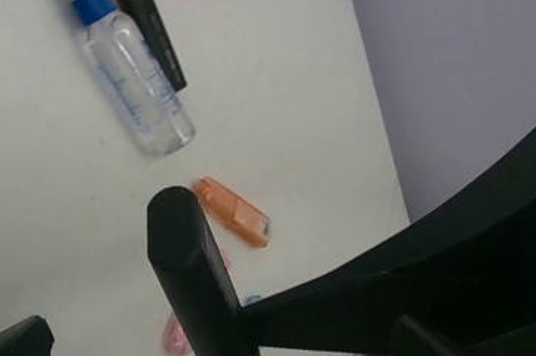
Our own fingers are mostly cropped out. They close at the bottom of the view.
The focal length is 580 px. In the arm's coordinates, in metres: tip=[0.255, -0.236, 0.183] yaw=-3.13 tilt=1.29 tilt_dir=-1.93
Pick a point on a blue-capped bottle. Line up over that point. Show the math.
Blue-capped bottle: at (125, 76)
Going straight down, the gripper lands at: (213, 353)
Gap right in the image ≈ 0.088 m (measured in the arm's xy plane; from this camera angle, the point appears left of the landing spot)
Gap up in the image ≈ 0.185 m
Image right, in the arm's axes = (cos(yaw), sin(yaw)) = (cos(-3.13), sin(-3.13)) = (-1.000, -0.012)
Image up, in the arm's axes = (-sin(yaw), cos(yaw)) = (0.012, -1.000)
Move = gap right * image right + gap up * image up = 0.088 * (-1.000, -0.012) + 0.185 * (0.012, -1.000) = (-0.086, -0.186) m
New position = tip + move = (0.255, -0.236) + (-0.086, -0.186) = (0.169, -0.422) m
Length of the move = sqrt((-0.086)^2 + (-0.186)^2) = 0.205 m
Lined up to begin with (within 0.02 m)? 0.205 >= 0.02, so no
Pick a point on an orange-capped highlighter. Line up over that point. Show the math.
Orange-capped highlighter: at (141, 14)
Going straight down, the gripper lands at: (213, 353)
Gap right in the image ≈ 0.102 m (measured in the arm's xy plane; from this camera angle, the point appears left of the landing spot)
Gap up in the image ≈ 0.241 m
Image right, in the arm's axes = (cos(yaw), sin(yaw)) = (cos(-3.13), sin(-3.13)) = (-1.000, -0.012)
Image up, in the arm's axes = (-sin(yaw), cos(yaw)) = (0.012, -1.000)
Move = gap right * image right + gap up * image up = 0.102 * (-1.000, -0.012) + 0.241 * (0.012, -1.000) = (-0.099, -0.242) m
New position = tip + move = (0.255, -0.236) + (-0.099, -0.242) = (0.156, -0.478) m
Length of the move = sqrt((-0.099)^2 + (-0.242)^2) = 0.261 m
Lined up to begin with (within 0.02 m)? 0.261 >= 0.02, so no
